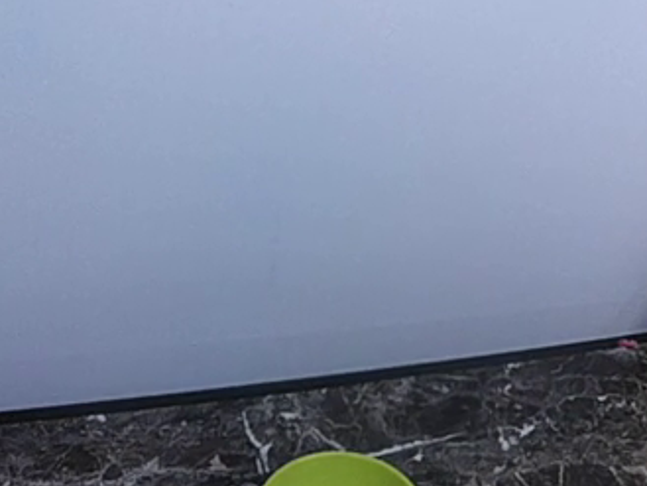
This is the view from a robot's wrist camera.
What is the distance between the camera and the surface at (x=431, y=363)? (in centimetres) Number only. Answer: 65.1
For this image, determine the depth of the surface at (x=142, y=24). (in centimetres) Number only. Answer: 43.9
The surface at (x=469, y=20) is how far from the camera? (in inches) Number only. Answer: 19.1
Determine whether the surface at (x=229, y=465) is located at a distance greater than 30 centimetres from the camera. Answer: Yes.
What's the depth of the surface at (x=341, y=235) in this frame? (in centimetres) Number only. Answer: 55.7
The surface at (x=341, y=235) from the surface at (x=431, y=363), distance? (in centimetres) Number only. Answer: 18.0
